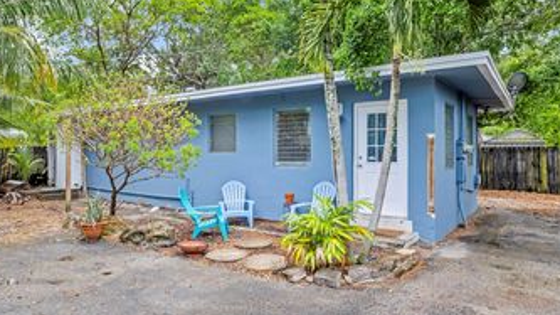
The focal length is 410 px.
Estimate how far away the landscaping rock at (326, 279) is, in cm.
460.9
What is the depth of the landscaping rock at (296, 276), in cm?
477.7
